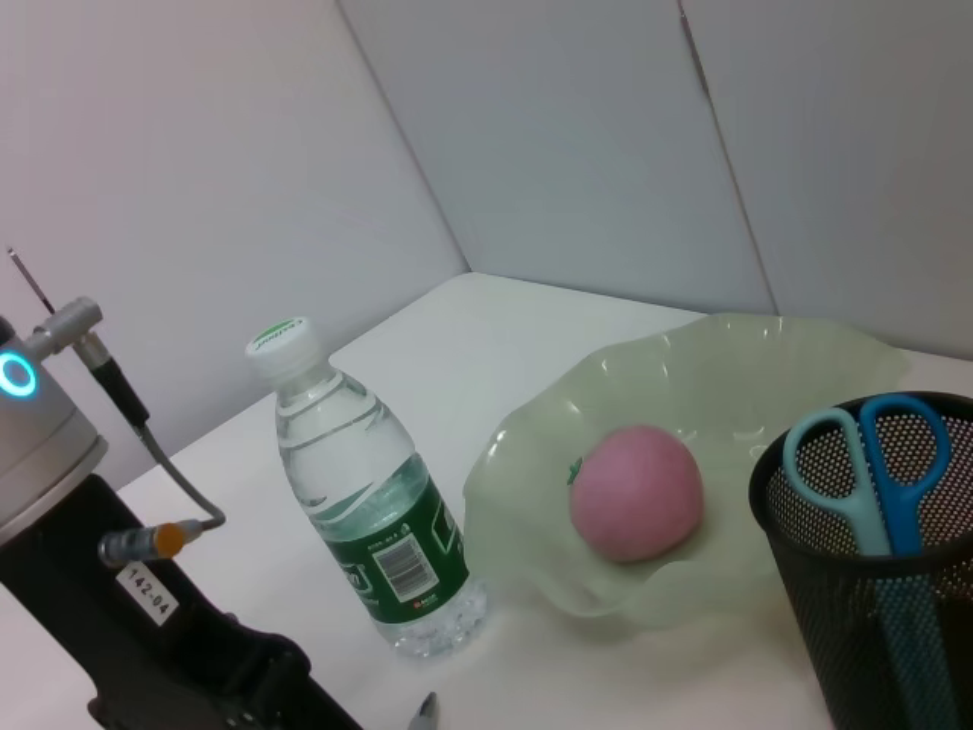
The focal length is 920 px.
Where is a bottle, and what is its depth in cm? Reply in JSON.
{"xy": [367, 501], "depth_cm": 41.8}
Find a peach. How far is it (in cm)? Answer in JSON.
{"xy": [636, 491], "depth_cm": 42.7}
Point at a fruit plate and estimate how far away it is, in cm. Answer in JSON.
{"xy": [516, 455], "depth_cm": 50.3}
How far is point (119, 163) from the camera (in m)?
0.790
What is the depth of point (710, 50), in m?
0.518
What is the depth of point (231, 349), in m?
0.868
